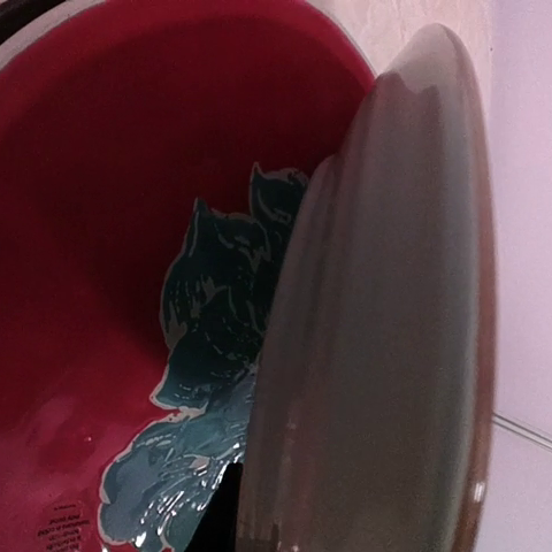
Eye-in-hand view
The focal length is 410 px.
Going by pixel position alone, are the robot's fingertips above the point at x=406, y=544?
Yes.
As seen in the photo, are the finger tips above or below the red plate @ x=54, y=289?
Below.
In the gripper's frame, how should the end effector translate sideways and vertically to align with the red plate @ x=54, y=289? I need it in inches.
Left by 2.1 inches, up by 1.8 inches.
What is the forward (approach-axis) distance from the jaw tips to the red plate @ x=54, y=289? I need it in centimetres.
About 1.5 centimetres.
